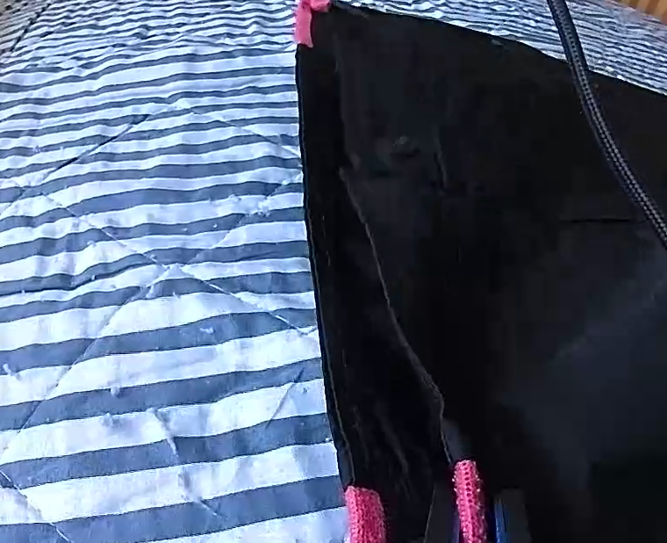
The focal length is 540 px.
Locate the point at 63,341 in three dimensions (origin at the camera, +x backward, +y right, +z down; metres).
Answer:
(-0.197, -0.111, 0.023)

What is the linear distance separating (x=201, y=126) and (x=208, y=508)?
0.232 m

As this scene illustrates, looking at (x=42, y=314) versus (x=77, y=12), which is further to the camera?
(x=77, y=12)

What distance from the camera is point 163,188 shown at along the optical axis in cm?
27.0

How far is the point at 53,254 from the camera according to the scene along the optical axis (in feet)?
0.761

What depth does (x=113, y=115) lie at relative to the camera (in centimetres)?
32.3

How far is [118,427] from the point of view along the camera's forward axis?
0.173 meters

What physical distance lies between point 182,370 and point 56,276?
3.34 inches

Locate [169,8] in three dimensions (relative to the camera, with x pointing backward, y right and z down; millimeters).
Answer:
(-488, -181, -267)

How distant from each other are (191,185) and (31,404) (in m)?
0.138

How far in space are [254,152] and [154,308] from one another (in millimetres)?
121

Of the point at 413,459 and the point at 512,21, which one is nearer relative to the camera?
the point at 413,459

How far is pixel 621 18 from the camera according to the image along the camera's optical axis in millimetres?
771

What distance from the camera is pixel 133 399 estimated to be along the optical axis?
182mm

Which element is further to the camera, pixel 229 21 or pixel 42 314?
pixel 229 21

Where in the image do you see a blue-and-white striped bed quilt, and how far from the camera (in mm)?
(34, 285), 217 mm

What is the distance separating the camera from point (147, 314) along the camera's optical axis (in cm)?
20.9

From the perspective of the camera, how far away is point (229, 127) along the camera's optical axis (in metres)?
0.316

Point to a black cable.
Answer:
[613,146]
